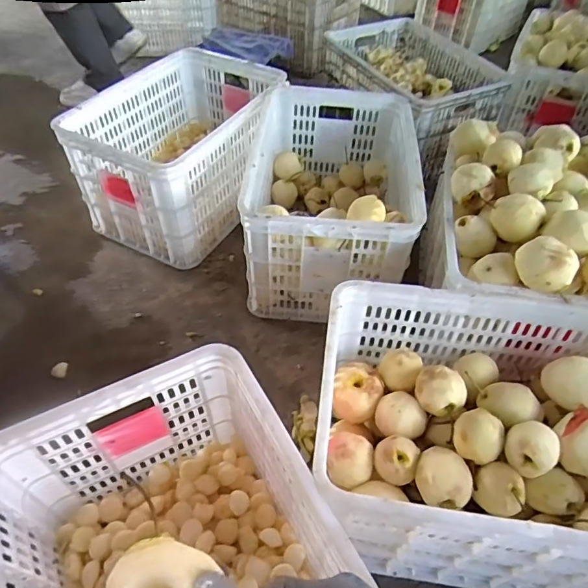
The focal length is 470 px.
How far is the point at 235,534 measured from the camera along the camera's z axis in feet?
2.324

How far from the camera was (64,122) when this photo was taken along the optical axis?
107.2cm

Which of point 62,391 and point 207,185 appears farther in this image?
point 207,185

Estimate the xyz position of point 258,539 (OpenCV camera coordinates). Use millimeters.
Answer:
(-52, 361, 691)

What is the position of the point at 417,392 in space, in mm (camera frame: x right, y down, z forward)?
(200, 160, 759)

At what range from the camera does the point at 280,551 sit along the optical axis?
68.1 centimetres

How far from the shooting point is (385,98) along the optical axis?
1201mm

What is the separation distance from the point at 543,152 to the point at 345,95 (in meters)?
0.517

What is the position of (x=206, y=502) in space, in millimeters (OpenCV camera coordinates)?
(-141, 335, 755)

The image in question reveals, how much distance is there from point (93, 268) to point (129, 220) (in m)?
0.146

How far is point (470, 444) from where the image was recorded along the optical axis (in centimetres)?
69.8

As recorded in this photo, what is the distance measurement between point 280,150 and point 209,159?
0.883 ft

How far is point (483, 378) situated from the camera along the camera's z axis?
784 millimetres

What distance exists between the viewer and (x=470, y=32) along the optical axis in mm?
2113

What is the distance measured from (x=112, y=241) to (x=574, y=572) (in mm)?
1139

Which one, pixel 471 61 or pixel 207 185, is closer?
pixel 207 185

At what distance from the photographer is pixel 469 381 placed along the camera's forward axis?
75.0 centimetres

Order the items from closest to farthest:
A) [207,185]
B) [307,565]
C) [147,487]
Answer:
[307,565] → [147,487] → [207,185]

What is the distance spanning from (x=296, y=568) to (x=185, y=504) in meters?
0.204

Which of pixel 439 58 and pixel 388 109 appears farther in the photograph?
pixel 439 58

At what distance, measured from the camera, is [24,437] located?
0.594 metres

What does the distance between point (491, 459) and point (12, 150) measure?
1.634 m

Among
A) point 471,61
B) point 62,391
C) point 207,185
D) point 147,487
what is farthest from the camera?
point 471,61
